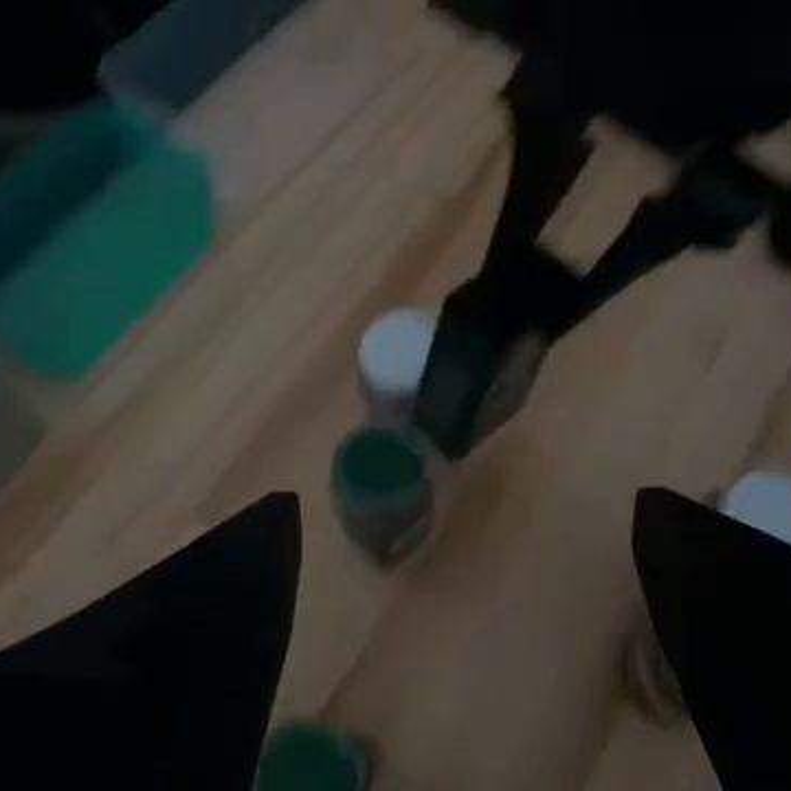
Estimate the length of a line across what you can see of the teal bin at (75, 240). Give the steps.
Real size ≈ 13.8 cm
Edges: (4, 169), (144, 312)
Size in the image = sqrt((144 - 4)^2 + (312 - 169)^2) = 200 px
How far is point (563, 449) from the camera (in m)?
0.46
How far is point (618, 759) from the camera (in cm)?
38.3
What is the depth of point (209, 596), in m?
0.07
